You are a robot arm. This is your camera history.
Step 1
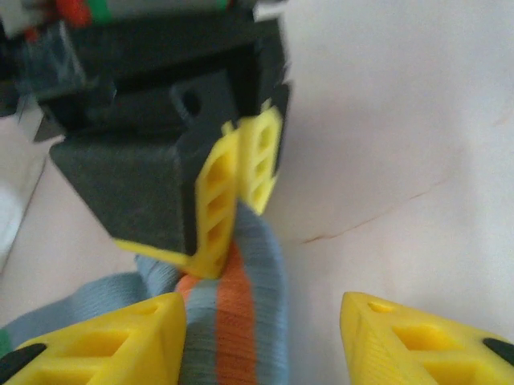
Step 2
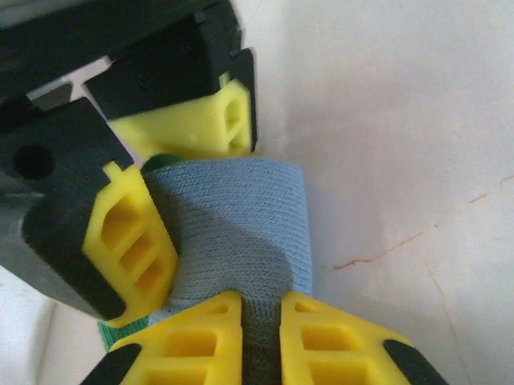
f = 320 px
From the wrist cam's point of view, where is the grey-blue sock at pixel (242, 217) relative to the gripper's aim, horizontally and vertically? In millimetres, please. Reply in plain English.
6 mm to the left and 25 mm up to line up with the grey-blue sock at pixel (242, 217).
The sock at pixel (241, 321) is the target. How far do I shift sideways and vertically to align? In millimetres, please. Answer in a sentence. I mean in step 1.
The offset is 7 mm to the left and 7 mm down.
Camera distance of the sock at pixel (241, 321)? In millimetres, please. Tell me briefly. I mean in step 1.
Its depth is about 99 mm.
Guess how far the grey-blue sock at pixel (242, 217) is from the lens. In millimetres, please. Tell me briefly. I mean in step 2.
It's 92 mm away.
